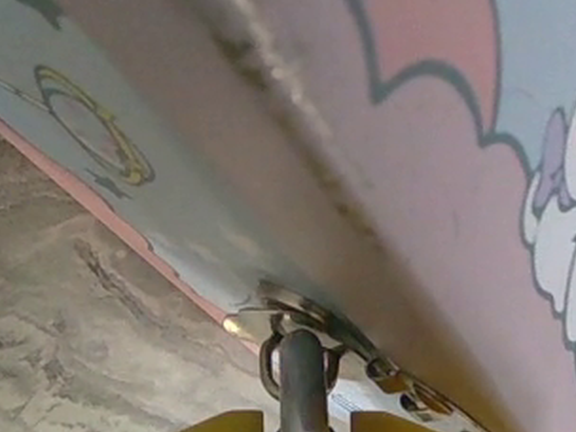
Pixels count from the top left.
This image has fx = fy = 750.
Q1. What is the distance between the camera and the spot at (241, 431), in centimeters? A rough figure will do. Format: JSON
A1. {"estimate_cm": 8}

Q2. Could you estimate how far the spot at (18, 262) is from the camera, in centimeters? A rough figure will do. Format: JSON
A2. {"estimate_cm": 11}

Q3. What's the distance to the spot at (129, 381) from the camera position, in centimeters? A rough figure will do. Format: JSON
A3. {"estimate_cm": 13}

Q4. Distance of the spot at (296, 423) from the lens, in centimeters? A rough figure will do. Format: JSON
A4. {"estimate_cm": 7}

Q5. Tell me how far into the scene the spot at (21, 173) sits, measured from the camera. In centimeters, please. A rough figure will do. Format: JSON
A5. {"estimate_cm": 11}

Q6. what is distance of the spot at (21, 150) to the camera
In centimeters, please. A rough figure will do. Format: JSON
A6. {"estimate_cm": 10}

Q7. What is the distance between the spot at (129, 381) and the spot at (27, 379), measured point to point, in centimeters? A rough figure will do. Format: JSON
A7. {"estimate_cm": 2}

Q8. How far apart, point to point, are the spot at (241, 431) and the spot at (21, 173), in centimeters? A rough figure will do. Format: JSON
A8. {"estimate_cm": 5}

